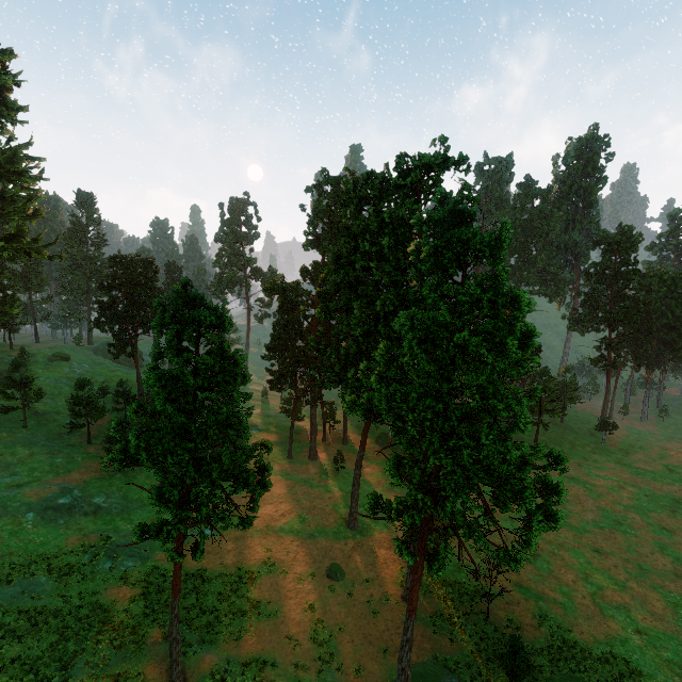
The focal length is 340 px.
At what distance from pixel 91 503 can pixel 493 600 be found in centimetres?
3828

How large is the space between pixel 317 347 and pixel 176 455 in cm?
1744

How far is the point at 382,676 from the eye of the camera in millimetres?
23469

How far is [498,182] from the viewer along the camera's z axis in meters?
75.3

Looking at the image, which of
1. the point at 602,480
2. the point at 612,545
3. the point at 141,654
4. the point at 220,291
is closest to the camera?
the point at 141,654

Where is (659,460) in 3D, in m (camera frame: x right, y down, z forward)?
(52.15, 19.65, 55.91)

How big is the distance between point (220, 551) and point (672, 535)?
50182mm

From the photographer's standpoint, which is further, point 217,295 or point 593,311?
point 217,295

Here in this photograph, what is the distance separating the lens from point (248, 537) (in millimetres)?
34156

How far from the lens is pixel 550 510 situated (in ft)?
53.0

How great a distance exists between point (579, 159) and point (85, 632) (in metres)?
110

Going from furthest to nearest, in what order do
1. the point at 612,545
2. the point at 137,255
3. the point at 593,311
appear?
the point at 593,311
the point at 137,255
the point at 612,545

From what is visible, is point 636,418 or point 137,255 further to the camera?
point 636,418

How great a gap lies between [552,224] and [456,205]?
65825 mm

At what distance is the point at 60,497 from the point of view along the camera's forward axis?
32.2 meters

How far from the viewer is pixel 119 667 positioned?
2128cm

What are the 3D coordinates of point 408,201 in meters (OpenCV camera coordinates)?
(4.72, -9.70, 23.80)

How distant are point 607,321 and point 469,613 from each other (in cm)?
5488

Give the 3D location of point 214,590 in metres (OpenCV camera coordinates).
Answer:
(-10.25, 20.29, 27.69)

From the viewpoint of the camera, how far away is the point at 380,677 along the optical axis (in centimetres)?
2341

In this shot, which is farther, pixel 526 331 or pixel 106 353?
pixel 106 353

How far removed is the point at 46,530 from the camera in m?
29.0

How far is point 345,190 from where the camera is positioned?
31.6 meters
